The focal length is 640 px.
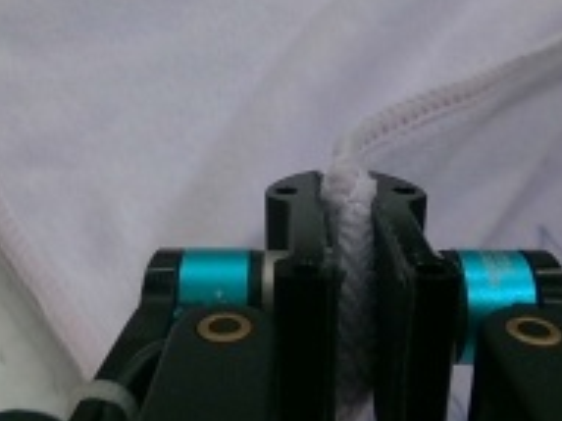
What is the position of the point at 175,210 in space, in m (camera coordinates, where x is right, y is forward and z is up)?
(-0.027, 0.160, 0.000)

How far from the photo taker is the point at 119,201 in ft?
0.53

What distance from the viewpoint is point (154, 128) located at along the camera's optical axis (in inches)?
7.03

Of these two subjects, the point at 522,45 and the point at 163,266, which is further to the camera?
the point at 522,45

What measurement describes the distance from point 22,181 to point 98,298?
1.80 inches

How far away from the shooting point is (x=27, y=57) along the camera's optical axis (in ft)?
0.60

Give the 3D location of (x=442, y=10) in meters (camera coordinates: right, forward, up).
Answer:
(0.057, 0.226, 0.071)

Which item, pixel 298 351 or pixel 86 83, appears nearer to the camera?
pixel 298 351

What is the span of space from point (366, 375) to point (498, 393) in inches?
1.09

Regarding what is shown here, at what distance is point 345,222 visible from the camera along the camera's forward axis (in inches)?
3.91

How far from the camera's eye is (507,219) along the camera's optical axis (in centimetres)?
17.5

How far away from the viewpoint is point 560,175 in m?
0.19

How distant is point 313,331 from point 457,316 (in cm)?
1.8

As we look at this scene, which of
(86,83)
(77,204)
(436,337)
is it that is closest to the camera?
(436,337)

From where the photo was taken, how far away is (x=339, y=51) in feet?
0.67

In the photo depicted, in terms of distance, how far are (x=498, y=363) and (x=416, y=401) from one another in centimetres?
1.7

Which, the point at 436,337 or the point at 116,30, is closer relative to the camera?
the point at 436,337

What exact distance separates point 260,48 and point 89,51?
2.11 inches

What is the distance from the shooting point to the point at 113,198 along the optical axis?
0.529ft

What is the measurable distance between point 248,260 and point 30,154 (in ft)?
0.33

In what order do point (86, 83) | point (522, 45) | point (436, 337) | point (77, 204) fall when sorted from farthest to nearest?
point (522, 45) > point (86, 83) > point (77, 204) > point (436, 337)

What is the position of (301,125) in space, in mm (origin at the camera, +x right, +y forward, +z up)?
(6, 181, 24)

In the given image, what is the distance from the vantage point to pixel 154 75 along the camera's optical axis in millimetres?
192
